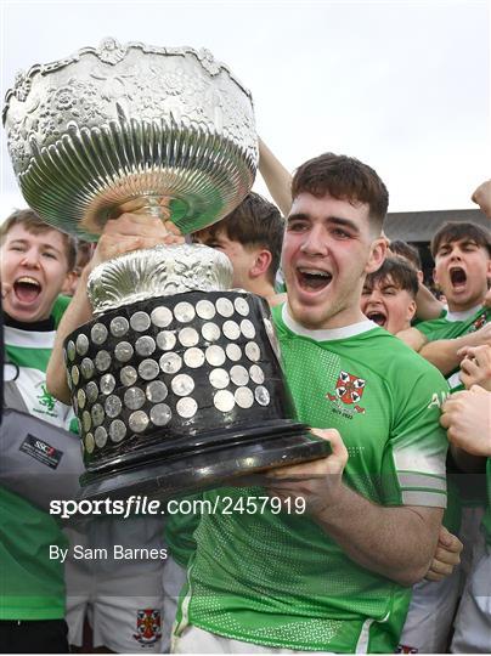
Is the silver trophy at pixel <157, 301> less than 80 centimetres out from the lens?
no
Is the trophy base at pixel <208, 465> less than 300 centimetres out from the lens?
yes
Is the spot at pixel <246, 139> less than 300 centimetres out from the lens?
yes
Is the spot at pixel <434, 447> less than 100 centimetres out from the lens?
no
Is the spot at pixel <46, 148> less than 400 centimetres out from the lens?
yes
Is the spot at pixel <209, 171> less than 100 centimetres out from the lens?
no
